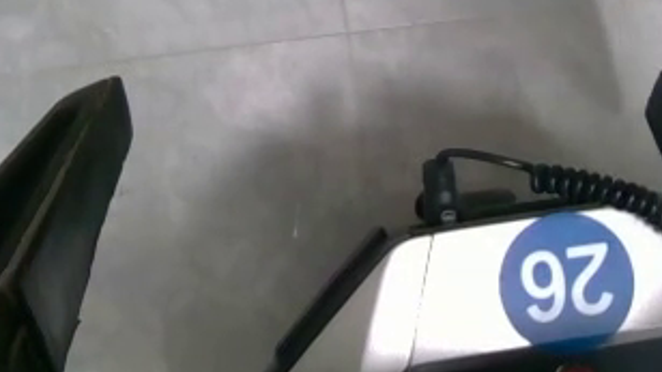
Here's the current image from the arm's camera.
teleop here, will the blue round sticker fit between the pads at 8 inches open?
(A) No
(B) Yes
B
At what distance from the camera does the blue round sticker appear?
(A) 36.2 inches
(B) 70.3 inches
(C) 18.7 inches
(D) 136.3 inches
C
